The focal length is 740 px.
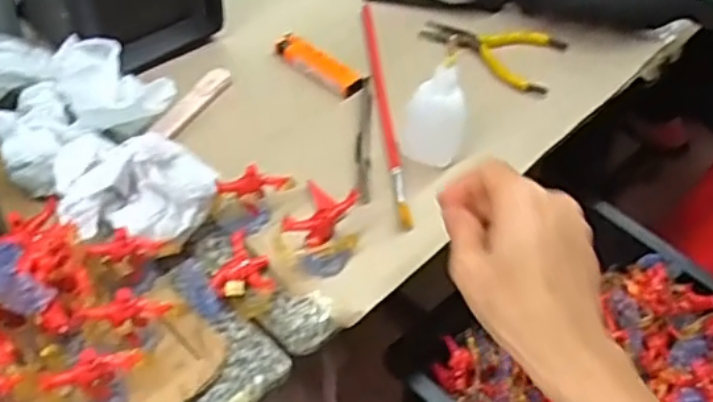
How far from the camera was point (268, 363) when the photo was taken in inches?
17.43

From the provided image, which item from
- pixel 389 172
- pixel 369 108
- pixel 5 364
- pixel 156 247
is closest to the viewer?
pixel 5 364

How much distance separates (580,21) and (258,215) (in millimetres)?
377

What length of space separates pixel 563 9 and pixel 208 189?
0.404m

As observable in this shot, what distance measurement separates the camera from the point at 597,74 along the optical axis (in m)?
0.662

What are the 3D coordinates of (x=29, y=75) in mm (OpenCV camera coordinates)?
(-242, -93, 550)

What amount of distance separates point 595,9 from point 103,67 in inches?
17.26

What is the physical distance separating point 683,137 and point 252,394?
1.367 m

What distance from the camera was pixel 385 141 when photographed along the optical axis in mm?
569

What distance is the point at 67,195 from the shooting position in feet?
1.418

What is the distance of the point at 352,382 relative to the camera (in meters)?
1.196

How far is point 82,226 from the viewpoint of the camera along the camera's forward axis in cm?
43.3

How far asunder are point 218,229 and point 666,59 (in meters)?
0.469

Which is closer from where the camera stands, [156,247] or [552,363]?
[552,363]

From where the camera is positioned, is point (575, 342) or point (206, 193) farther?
point (206, 193)

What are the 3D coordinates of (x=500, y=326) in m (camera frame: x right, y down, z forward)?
(0.069, 0.060, 0.353)

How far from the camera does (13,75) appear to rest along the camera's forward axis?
0.547m

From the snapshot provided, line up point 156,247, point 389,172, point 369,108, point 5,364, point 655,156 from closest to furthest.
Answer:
point 5,364 → point 156,247 → point 389,172 → point 369,108 → point 655,156

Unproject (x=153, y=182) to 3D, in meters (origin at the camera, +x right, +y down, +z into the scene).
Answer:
(-0.123, -0.011, 0.447)

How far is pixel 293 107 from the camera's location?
628 millimetres

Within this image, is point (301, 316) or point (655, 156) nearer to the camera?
point (301, 316)

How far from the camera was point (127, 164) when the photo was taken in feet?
1.456

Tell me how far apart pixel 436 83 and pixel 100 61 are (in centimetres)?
24.2
